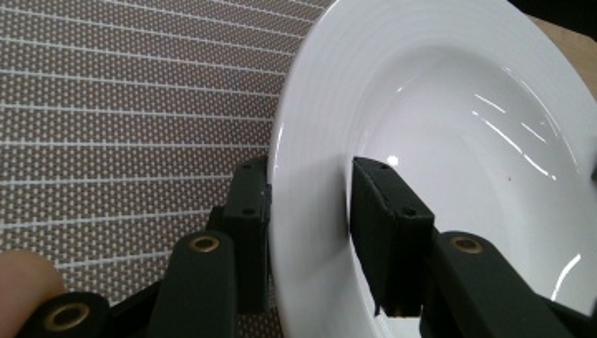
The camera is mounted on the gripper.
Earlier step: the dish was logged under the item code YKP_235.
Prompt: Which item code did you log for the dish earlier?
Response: YKP_235

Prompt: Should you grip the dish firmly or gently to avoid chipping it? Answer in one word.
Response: Gently

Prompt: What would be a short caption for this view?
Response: Gripper at a dish's rim

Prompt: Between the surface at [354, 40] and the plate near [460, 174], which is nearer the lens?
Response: surface at [354, 40]

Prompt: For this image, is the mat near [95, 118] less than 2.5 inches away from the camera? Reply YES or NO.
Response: NO

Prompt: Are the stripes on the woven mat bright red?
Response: No, the stripes on the woven mat are white.

